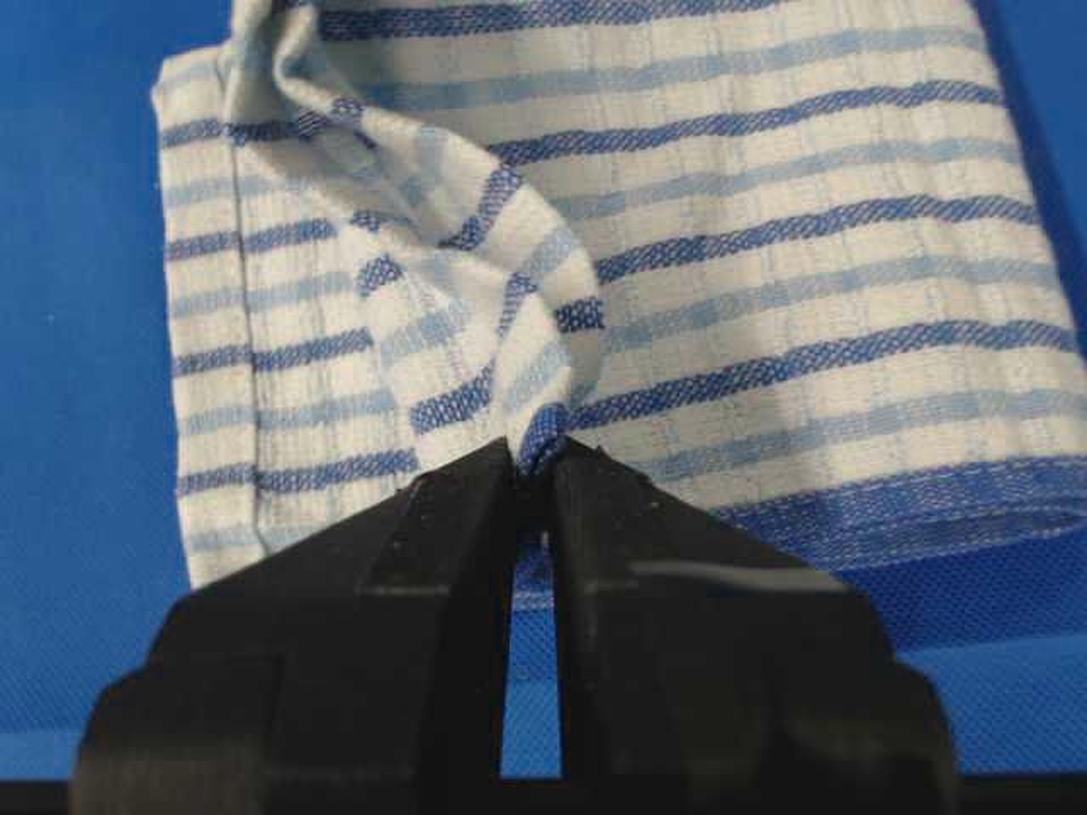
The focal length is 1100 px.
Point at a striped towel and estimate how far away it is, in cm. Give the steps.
Pixel: (722, 241)
Edge pixels: (170, 294), (1053, 271)
Apparent size = √((1053 - 170)² + (294 - 271)²) = 883 px
Physical size ≈ 17.7 cm
Depth = focal length · physical size / apparent size = 1100 · 17.7 / 883 = 22.0 cm
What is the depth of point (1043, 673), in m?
0.20
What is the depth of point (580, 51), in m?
0.22
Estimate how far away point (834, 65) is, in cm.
22.2
